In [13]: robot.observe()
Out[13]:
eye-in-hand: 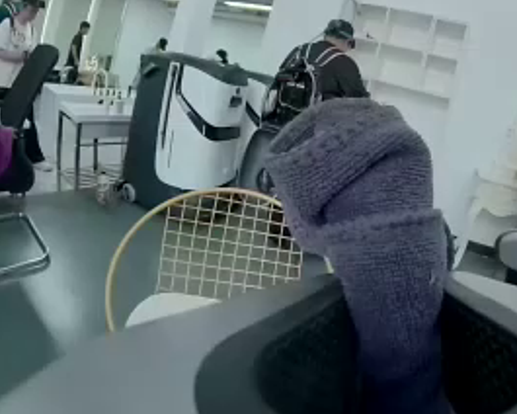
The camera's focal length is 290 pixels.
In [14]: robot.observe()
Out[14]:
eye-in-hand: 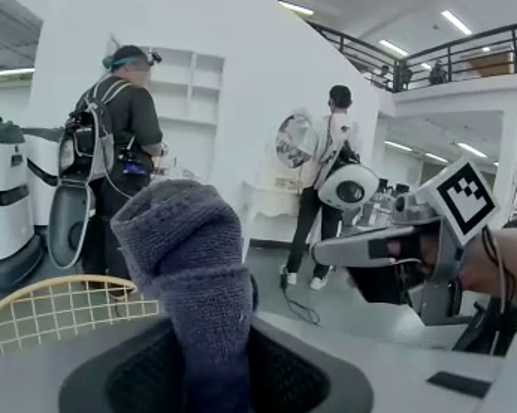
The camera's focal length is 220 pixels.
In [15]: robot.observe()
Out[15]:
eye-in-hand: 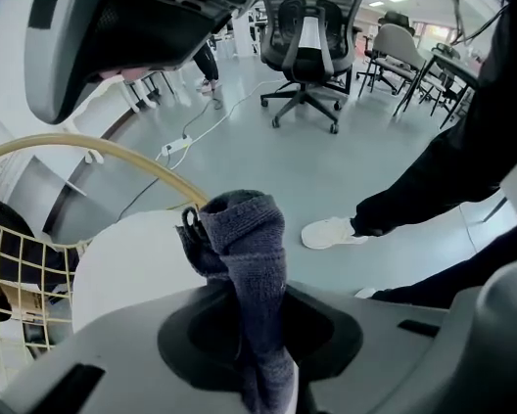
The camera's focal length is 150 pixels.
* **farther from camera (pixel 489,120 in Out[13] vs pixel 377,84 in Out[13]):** Pixel 377,84 in Out[13].
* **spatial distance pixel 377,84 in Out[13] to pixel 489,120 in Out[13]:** 1.00 m.
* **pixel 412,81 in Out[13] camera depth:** 2.00 m.
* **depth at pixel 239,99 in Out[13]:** 2.11 m.
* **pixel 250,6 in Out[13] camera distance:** 4.84 m.
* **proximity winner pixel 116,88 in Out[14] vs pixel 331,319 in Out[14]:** Pixel 116,88 in Out[14].
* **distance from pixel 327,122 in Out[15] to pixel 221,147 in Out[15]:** 0.78 m.
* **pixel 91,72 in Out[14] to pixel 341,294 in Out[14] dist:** 3.16 m.
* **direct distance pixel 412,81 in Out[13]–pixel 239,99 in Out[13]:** 1.39 m.
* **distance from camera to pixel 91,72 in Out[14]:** 1.62 m.
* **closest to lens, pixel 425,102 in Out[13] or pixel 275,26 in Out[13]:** Pixel 425,102 in Out[13].
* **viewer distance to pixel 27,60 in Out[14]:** 2.27 m.
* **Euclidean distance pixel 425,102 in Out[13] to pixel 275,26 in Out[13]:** 1.85 m.
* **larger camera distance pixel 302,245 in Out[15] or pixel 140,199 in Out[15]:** Pixel 140,199 in Out[15].
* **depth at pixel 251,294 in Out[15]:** 0.08 m.
